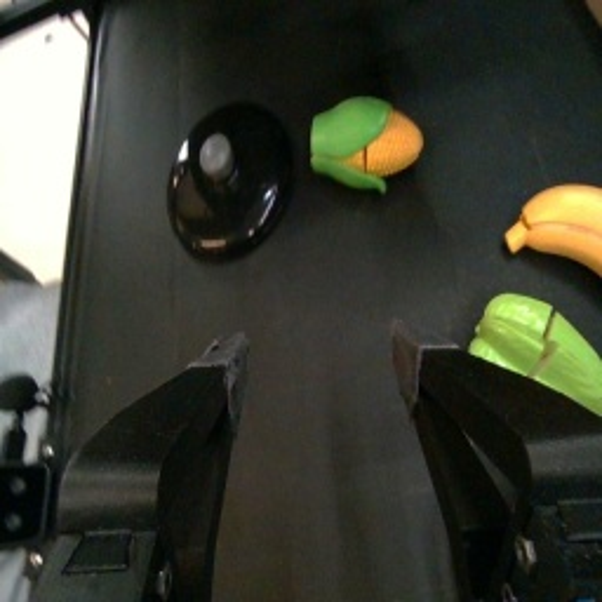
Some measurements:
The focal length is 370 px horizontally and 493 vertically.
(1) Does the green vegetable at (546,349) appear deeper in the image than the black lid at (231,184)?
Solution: No.
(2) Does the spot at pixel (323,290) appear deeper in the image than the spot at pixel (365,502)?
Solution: Yes.
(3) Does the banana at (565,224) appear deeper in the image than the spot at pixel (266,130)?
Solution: No.
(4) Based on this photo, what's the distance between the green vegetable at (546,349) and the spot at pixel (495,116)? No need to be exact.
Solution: 15 centimetres.
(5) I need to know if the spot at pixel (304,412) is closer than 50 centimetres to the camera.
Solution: Yes.
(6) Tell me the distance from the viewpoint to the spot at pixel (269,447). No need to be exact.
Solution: 25 centimetres.
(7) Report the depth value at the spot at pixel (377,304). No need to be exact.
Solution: 26 centimetres.
